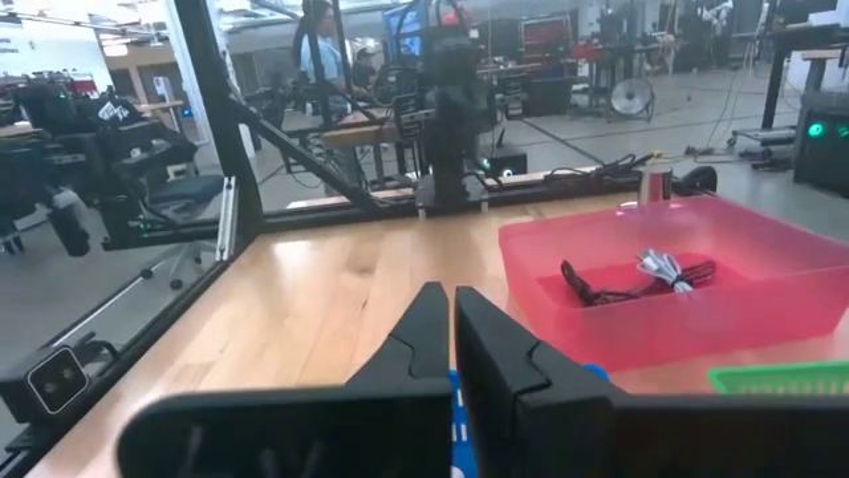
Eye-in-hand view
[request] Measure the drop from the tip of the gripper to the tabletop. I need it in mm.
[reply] 187
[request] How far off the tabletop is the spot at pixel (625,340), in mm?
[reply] 34
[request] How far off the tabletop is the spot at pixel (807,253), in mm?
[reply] 52
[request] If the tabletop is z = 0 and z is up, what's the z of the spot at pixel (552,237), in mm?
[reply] 49
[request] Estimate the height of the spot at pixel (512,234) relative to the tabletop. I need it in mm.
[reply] 61
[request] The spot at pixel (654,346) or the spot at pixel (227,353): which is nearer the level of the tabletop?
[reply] spot at pixel (227,353)
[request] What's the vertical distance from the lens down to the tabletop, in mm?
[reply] 245
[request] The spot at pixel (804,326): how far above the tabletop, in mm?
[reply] 17
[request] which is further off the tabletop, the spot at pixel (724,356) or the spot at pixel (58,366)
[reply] spot at pixel (58,366)
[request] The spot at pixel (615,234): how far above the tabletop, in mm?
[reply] 41
